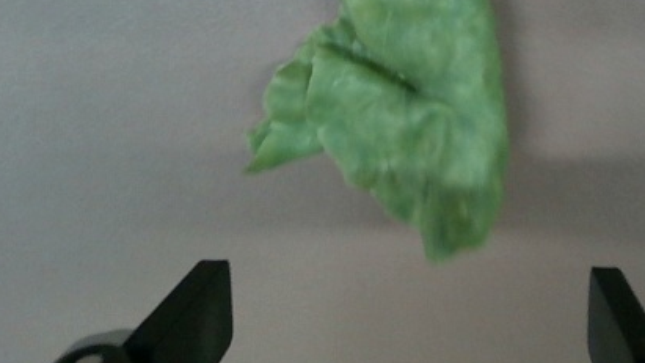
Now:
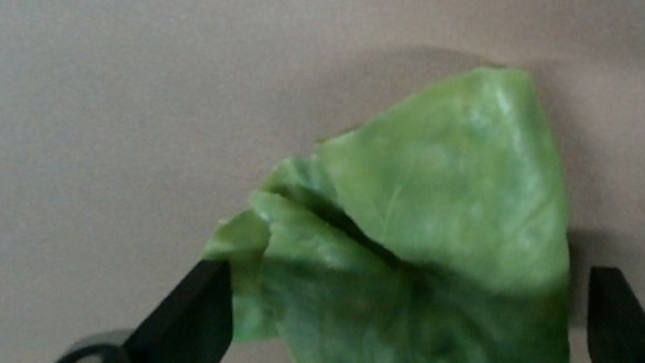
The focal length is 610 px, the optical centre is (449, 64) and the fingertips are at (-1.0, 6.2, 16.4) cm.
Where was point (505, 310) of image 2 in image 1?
[460, 86]
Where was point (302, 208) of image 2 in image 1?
[330, 50]
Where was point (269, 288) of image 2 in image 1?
[313, 106]
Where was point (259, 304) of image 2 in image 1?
[307, 125]
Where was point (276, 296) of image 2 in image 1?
[319, 111]
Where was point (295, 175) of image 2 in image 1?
[324, 36]
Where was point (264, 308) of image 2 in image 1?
[310, 128]
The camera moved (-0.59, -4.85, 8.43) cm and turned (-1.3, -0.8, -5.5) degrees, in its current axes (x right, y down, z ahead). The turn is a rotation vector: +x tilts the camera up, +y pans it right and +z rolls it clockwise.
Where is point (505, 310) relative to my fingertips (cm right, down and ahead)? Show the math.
Match in image 1: (460, 86)
Lens distortion: small
Corrected for the turn = (460, 86) rotated by (1.3, 0.8, 5.5) degrees = (467, 74)
Parallax in y = 74 - 310 = -236 px
Pixels from centre = 74 - 64 = 10 px
Depth = (focal length * move down - pixels from centre * move ahead) / parallax = (610 * (-4.85) - 10 * 8.43) / (-236) = (-2958.5 - 84.3) / (-236) = -3042.8 / (-236) = 12.9 cm
Right of the camera = (x - centre x) * depth / focal length = (505 - 449) * 12.9 / 610 = 1.2 cm
Down from the camera = (y - centre y) * depth / focal length = (310 - 64) * 12.9 / 610 = 5.2 cm
Offset = (right, down, depth) - fingertips = (1.2, 5.2, 12.9) - (-1.0, 6.2, 16.4) = (2.2, -1.0, -3.5) cm
Between the fingers? maybe
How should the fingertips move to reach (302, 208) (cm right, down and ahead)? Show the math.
Match in image 1: (330, 50)
Lens distortion: small
Corrected for the turn = (330, 50) rotated by (1.3, 0.8, 5.5) degrees = (341, 25)
Parallax in y = 25 - 208 = -183 px
Pixels from centre = 25 - 64 = -39 px
Depth = (focal length * move down - pixels from centre * move ahead) / parallax = (610 * (-4.85) - (-39) * 8.43) / (-183) = (-2958.5 - (-328.77)) / (-183) = -2629.73 / (-183) = 14.4 cm
Right of the camera = (x - centre x) * depth / focal length = (302 - 449) * 14.4 / 610 = -3.5 cm
Down from the camera = (y - centre y) * depth / focal length = (208 - 64) * 14.4 / 610 = 3.4 cm
Offset = (right, down, depth) - fingertips = (-3.5, 3.4, 14.4) - (-1.0, 6.2, 16.4) = (-2.5, -2.8, -2.0) cm
Between the fingers? no
